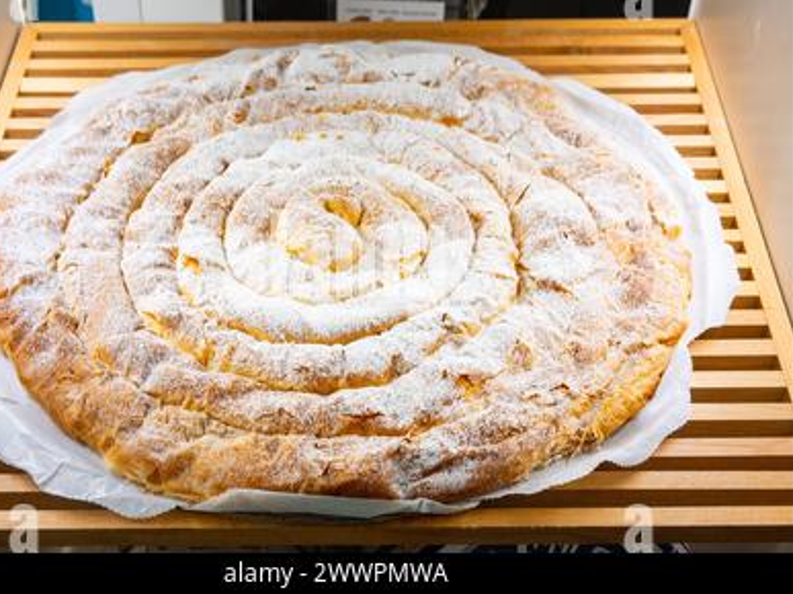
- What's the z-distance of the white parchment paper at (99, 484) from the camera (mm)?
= 1104
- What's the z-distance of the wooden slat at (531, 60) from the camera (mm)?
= 1435
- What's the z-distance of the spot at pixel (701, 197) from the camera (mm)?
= 1284
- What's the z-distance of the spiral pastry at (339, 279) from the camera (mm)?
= 1215
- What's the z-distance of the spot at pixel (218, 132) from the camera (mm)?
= 1335
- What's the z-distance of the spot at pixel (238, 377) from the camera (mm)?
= 1138
